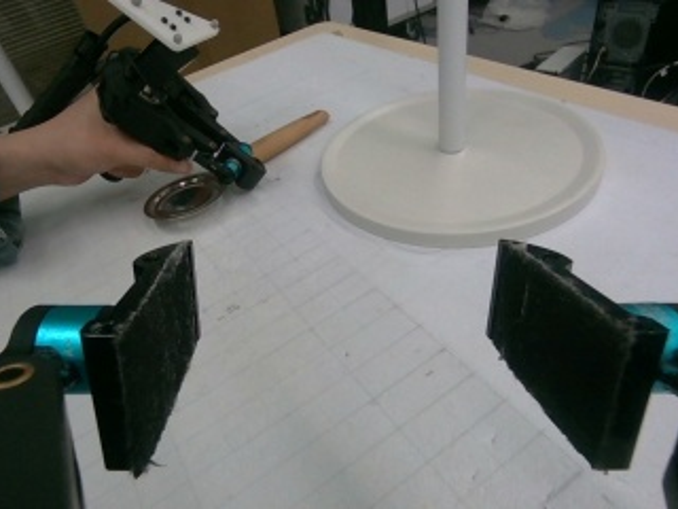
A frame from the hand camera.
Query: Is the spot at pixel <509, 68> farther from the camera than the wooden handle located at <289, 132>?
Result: Yes
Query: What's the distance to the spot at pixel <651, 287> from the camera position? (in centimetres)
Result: 26.1cm
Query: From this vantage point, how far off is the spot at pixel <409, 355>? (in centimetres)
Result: 24.8cm
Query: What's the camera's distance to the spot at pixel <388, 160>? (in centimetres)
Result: 37.2cm
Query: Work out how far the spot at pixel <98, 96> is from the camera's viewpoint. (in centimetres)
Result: 32.8cm
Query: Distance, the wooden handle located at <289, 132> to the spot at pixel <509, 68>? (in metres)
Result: 0.259m
